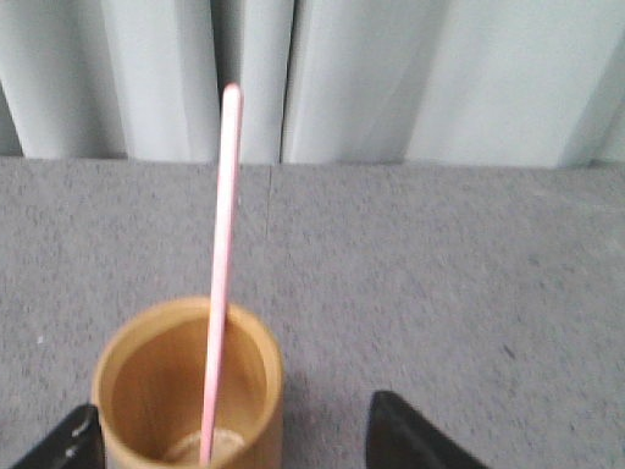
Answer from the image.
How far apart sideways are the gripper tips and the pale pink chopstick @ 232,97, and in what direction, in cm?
Left 0.3 cm
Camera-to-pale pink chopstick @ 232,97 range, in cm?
Approximately 24.4 cm
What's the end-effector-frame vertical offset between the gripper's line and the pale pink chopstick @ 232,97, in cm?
Up 5.4 cm
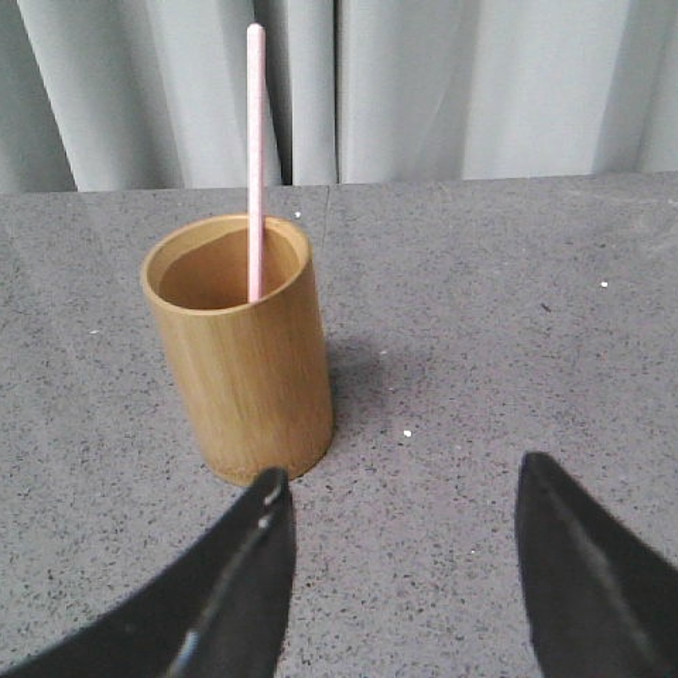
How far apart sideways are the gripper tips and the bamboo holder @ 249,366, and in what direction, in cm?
Left 7.4 cm
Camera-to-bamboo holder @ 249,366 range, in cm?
Approximately 32.3 cm
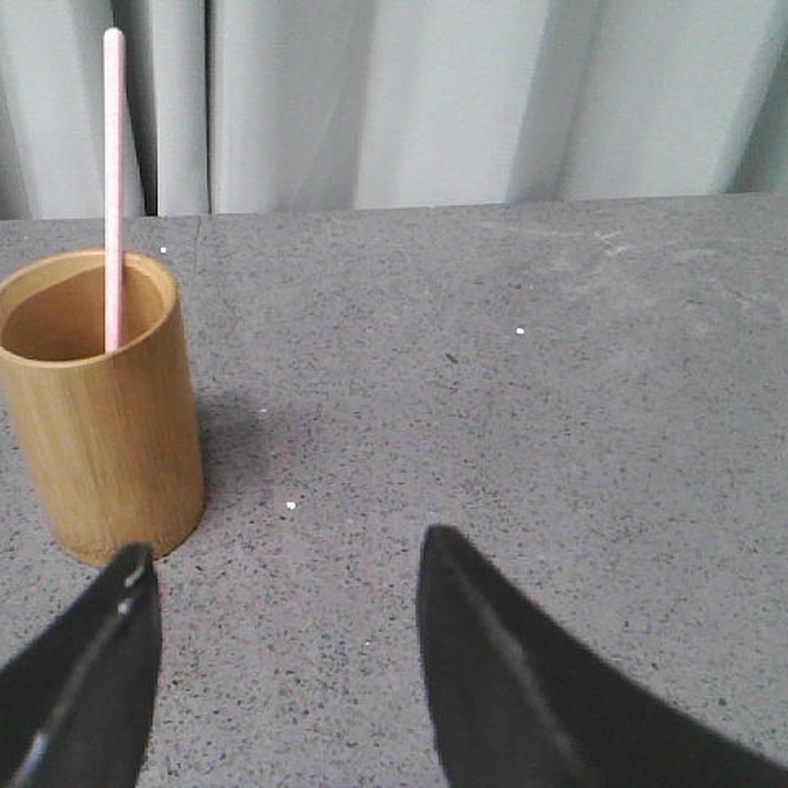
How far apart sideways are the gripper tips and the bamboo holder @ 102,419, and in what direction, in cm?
Left 7.5 cm
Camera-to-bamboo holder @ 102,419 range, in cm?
Approximately 31.8 cm
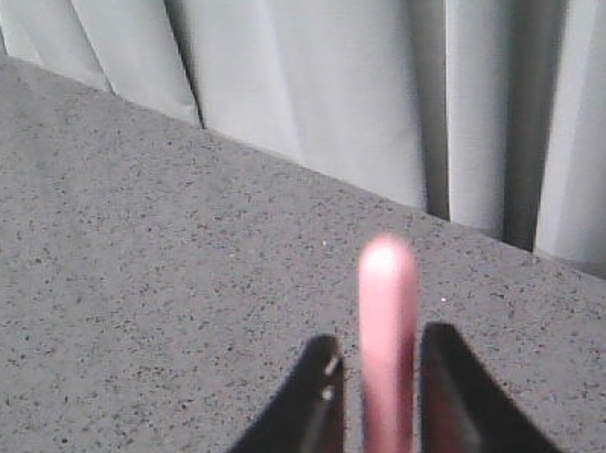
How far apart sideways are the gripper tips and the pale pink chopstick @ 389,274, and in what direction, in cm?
Left 0.1 cm
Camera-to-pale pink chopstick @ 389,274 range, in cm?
Approximately 9.7 cm
